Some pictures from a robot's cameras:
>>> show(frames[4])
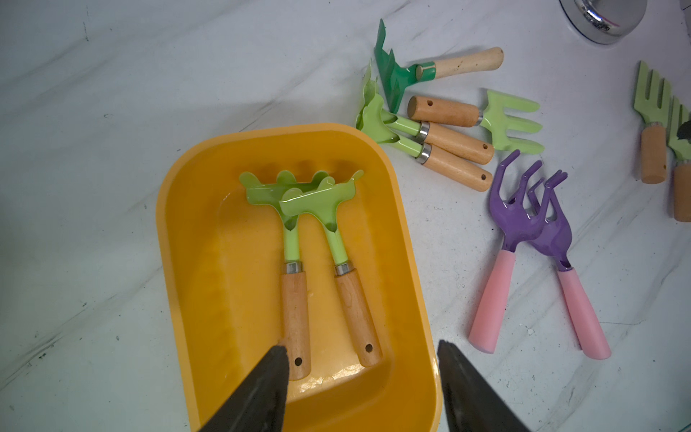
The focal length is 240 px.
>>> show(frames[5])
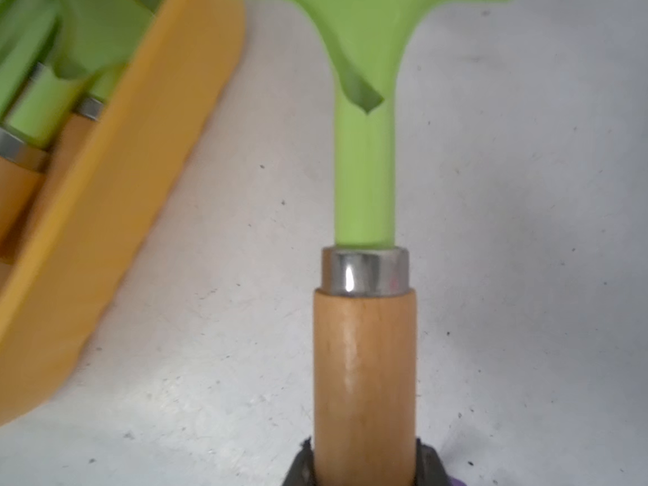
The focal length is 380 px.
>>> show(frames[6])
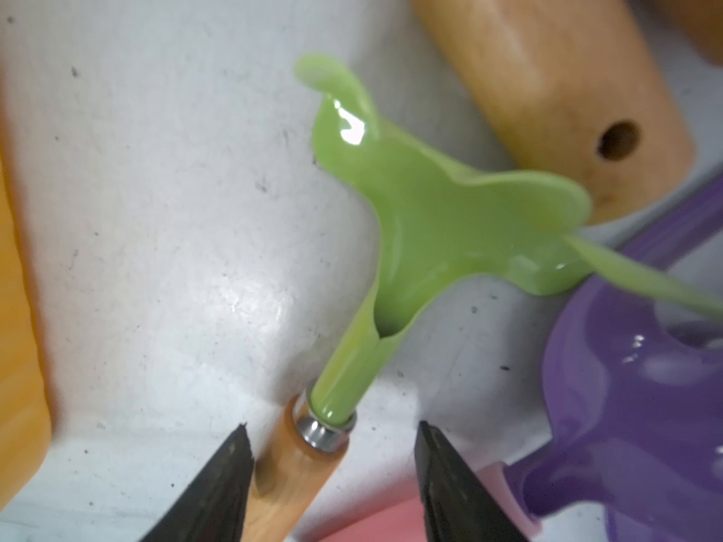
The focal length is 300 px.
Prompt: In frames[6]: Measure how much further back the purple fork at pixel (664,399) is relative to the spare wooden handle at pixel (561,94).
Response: Relative to the camera, the purple fork at pixel (664,399) is deeper than the spare wooden handle at pixel (561,94) by 2.9 cm.

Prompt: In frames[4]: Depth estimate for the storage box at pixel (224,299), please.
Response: From where the picture was taken, the storage box at pixel (224,299) is about 20.6 cm away.

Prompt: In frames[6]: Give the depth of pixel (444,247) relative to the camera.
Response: The distance from the camera to pixel (444,247) is 7.4 cm.

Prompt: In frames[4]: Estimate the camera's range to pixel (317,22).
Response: Pixel (317,22) sits 25.0 cm from the camera.

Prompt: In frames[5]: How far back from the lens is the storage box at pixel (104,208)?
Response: From the lens, the storage box at pixel (104,208) is about 14.1 cm away.

